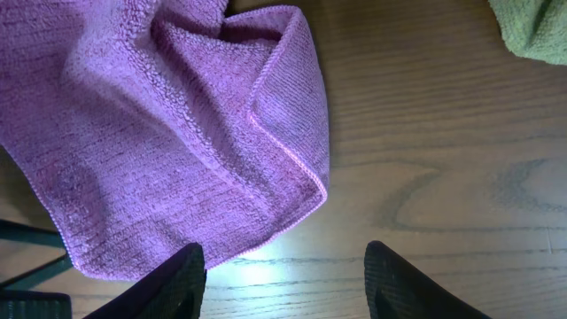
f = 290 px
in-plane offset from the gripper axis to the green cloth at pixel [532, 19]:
Right by 15 cm, up by 8 cm.
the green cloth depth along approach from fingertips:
12 cm.
